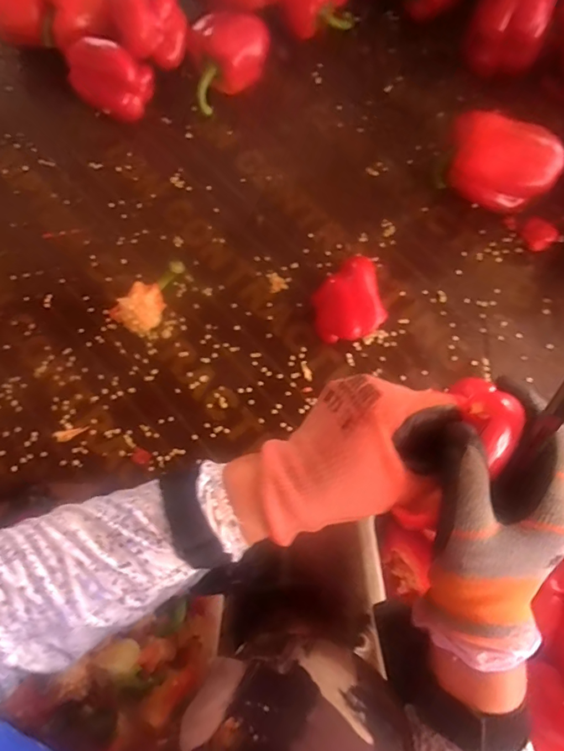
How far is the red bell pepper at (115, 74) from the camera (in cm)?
47.2
